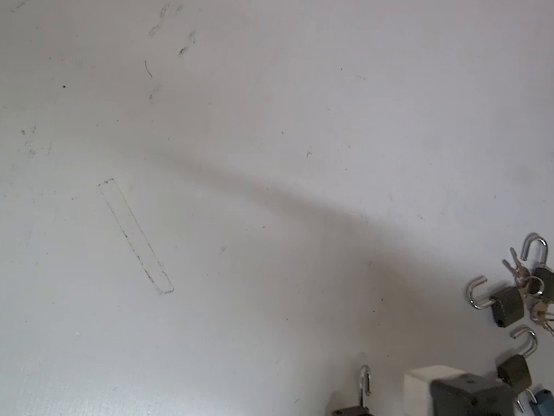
Which has more distance from the camera: the spot at (81,414) or the spot at (443,405)?
the spot at (81,414)
I want to know how far the spot at (311,309) is from the camera. Roughly is fine.
approx. 32 cm
Depth to the spot at (440,372), please. Roughly is fine.
approx. 22 cm
the spot at (406,335) further than 20 cm from cam
yes
Looking at this photo, is the spot at (361,137) or the spot at (251,300) farther from where the picture was taken?
the spot at (361,137)
What is the true 3D distance from the spot at (406,335) to the spot at (81,414)? Roughly is fine.
approx. 29 cm
So how far is the spot at (361,137) from the spot at (440,372)? Roughly is fine.
approx. 20 cm
